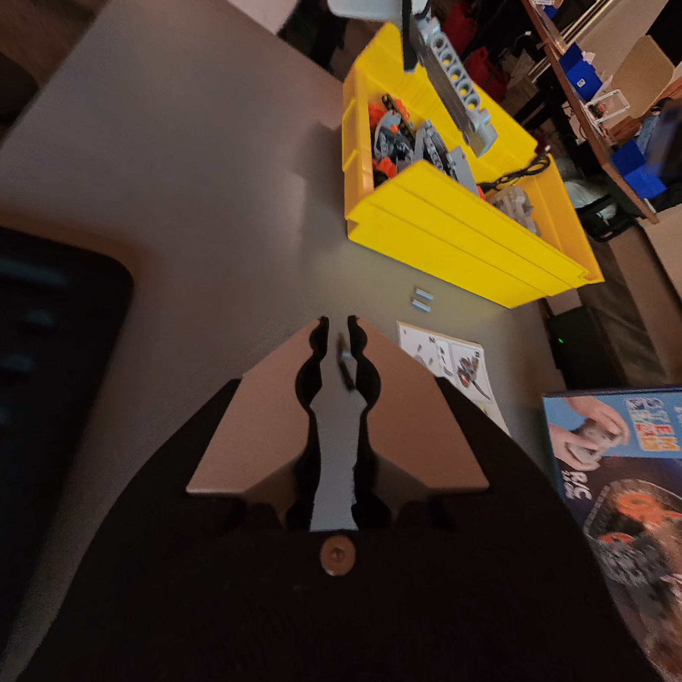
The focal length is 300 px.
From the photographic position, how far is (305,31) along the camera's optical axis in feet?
5.322

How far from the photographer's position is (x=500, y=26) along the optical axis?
8.542 ft

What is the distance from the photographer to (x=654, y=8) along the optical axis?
4.238 metres

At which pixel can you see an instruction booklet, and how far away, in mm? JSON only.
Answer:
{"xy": [446, 359], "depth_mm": 303}

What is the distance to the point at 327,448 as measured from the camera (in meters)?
0.204

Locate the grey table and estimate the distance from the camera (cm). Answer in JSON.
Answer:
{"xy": [178, 161], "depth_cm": 22.7}

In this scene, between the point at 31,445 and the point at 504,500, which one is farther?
the point at 31,445

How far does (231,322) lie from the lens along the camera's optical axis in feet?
0.660

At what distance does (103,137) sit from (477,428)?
27.8 centimetres

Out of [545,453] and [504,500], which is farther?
[545,453]

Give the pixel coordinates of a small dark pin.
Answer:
(346,365)

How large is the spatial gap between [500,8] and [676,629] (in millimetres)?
3286

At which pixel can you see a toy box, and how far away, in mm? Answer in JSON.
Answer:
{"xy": [625, 491], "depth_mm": 255}

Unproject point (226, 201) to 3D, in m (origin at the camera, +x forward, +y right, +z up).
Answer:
(0.236, -0.089, 0.107)

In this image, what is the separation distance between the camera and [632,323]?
11.197ft

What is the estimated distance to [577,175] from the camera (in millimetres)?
2035

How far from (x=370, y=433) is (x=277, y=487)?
0.083 ft

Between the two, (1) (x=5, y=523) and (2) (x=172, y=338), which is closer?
(1) (x=5, y=523)

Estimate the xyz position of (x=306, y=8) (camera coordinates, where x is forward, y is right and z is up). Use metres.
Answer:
(1.474, -0.166, 1.586)

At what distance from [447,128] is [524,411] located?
0.357 meters

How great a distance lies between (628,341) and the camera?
3075 millimetres
